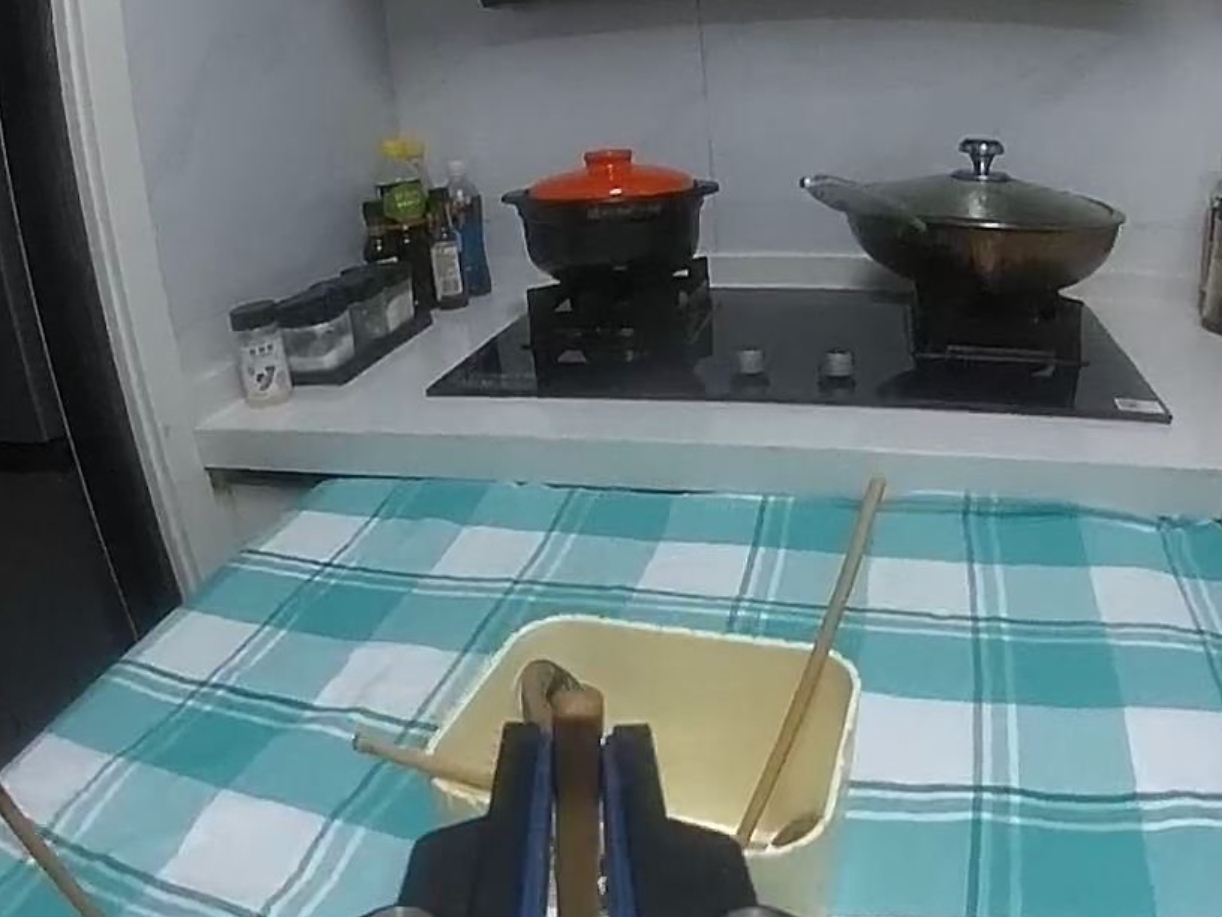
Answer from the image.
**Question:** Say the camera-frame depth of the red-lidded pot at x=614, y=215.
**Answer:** The red-lidded pot at x=614, y=215 appears at a camera distance of 94.5 centimetres.

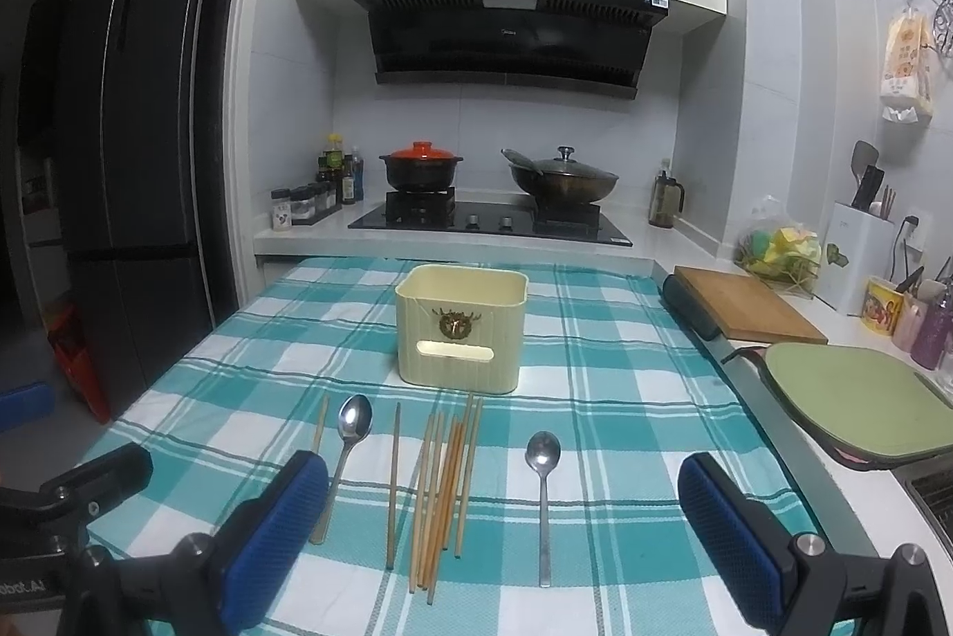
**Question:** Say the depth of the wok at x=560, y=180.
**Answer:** The wok at x=560, y=180 appears at a camera distance of 106.2 centimetres.

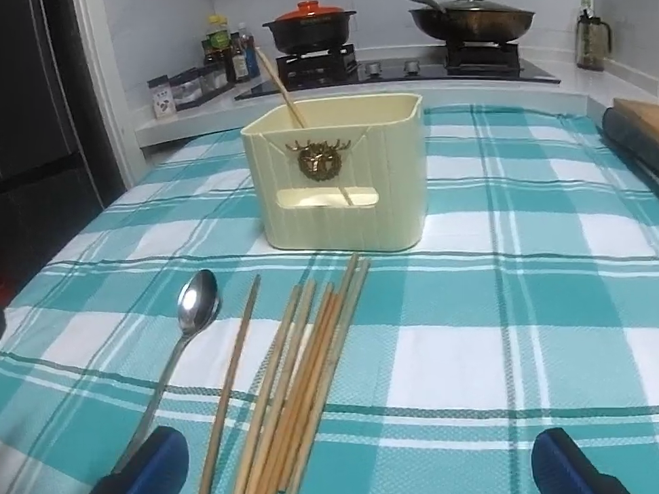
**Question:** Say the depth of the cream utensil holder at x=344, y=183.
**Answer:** The cream utensil holder at x=344, y=183 appears at a camera distance of 34.9 centimetres.

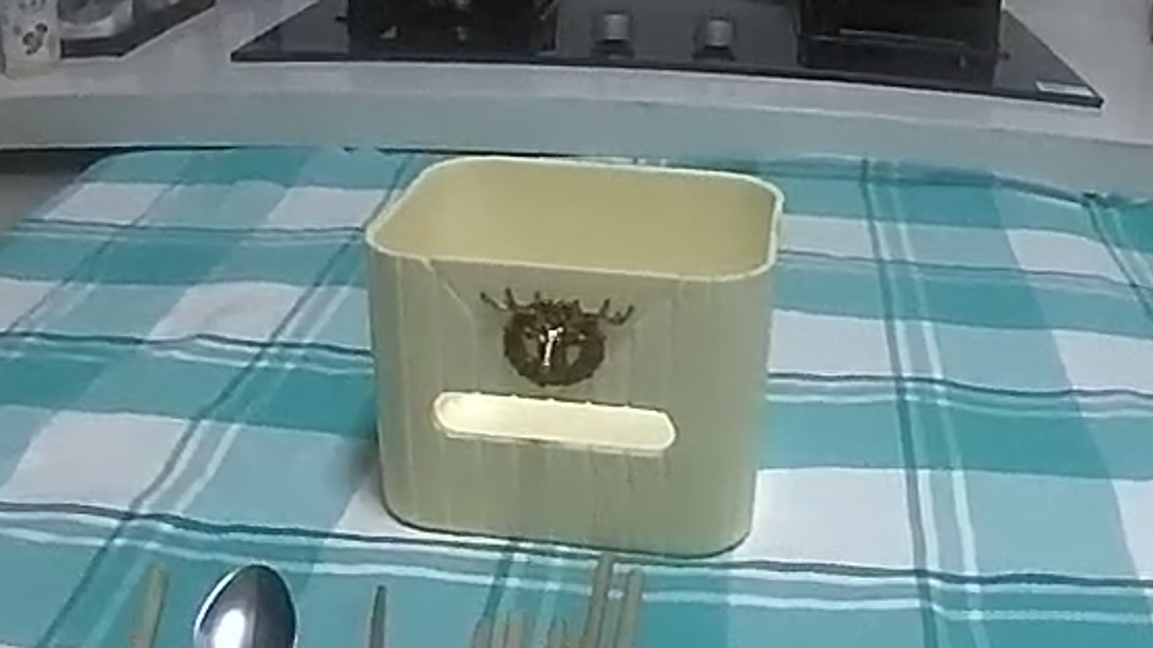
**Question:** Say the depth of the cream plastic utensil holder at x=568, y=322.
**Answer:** The cream plastic utensil holder at x=568, y=322 appears at a camera distance of 46.6 centimetres.

